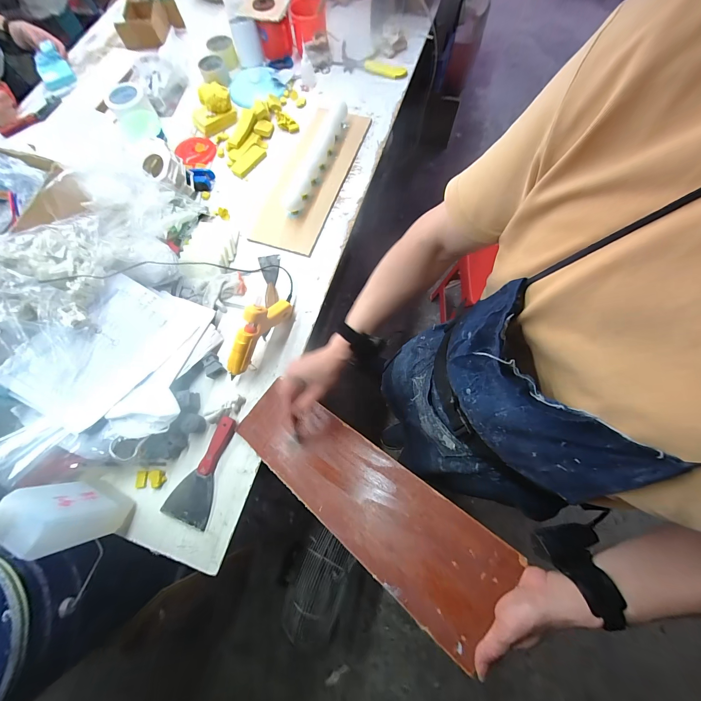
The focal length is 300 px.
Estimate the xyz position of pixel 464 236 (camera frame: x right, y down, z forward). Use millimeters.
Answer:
(135, -136, 354)

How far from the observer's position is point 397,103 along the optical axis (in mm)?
925

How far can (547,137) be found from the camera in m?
0.222

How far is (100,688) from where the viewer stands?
110.1 cm

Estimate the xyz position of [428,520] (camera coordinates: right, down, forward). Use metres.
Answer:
(0.114, 0.251, 0.438)

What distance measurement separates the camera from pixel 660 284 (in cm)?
18.3

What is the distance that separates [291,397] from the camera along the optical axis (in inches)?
19.60

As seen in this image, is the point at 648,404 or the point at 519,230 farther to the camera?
the point at 519,230

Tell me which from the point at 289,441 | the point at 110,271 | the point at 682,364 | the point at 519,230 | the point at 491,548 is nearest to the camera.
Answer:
the point at 682,364

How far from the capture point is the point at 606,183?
19.7cm

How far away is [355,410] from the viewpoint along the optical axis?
1.423 meters

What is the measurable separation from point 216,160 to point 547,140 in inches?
37.94

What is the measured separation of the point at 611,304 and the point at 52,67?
5.808 ft

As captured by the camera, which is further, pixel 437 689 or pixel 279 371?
pixel 437 689

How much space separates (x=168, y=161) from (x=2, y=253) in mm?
396

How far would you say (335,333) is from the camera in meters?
0.502

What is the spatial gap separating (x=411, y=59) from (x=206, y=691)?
2407 millimetres

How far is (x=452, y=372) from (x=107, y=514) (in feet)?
2.135

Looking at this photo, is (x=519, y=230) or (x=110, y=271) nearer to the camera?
(x=519, y=230)

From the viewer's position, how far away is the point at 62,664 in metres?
0.579

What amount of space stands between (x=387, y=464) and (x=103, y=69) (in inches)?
62.96

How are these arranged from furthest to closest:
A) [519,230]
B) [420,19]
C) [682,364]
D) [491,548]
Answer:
[420,19] > [491,548] > [519,230] > [682,364]

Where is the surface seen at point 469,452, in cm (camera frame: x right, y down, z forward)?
(17.6, 15.1, 43.9)
